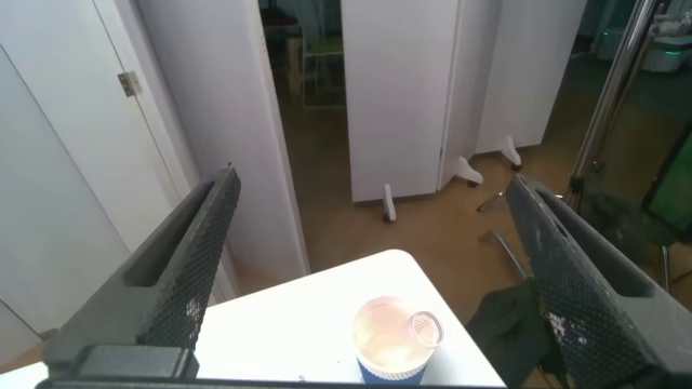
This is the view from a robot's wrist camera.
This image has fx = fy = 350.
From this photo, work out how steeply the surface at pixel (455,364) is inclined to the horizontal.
0 degrees
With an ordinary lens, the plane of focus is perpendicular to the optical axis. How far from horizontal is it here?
52 degrees
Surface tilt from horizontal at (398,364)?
4 degrees
